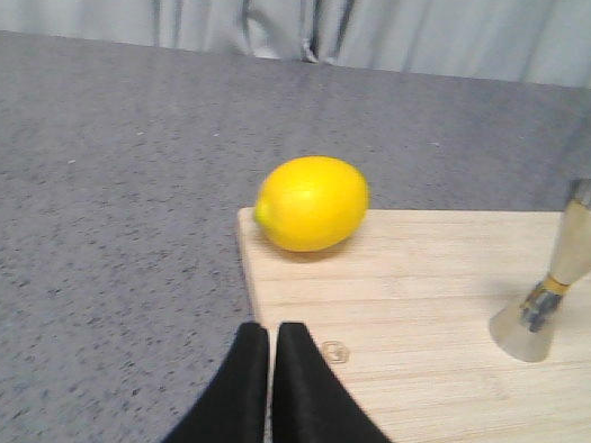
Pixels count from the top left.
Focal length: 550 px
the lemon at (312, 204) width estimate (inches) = 3
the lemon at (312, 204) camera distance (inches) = 14
